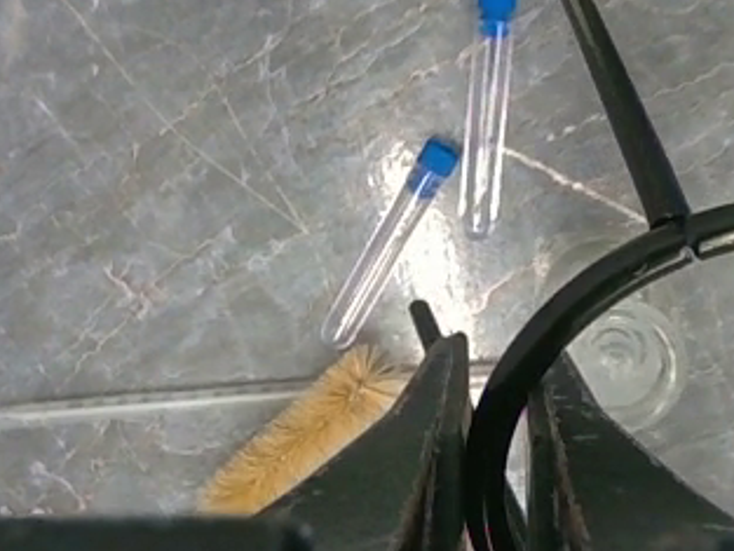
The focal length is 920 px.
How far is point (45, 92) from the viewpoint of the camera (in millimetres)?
347

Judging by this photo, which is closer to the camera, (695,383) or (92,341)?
(695,383)

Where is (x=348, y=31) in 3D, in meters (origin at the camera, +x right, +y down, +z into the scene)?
(-0.006, -0.085, 0.321)

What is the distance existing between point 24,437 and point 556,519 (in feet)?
1.112

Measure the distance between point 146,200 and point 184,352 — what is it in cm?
5.9

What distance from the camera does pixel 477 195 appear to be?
32.6cm

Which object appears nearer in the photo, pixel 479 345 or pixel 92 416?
pixel 479 345

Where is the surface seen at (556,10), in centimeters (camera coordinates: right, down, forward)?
(6.5, -9.1, 30.5)

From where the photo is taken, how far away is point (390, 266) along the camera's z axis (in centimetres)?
33.8

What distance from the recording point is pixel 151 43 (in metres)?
0.335

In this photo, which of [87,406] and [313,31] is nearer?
[313,31]

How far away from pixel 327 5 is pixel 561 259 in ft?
0.397

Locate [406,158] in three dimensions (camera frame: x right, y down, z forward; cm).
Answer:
(1.5, -4.2, 32.8)

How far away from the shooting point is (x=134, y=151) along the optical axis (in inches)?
13.62

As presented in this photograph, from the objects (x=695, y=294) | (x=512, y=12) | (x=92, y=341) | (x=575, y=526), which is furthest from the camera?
(x=92, y=341)

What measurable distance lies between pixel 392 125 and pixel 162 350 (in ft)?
0.403

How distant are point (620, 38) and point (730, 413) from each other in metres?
0.144

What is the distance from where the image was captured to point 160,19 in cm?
33.2

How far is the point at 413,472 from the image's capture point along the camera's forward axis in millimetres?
91

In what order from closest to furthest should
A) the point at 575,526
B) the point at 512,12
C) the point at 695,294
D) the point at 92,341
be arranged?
the point at 575,526, the point at 512,12, the point at 695,294, the point at 92,341

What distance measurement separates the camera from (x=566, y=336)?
12.5 centimetres

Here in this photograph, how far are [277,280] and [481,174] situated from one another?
0.085 m

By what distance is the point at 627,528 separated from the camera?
73mm
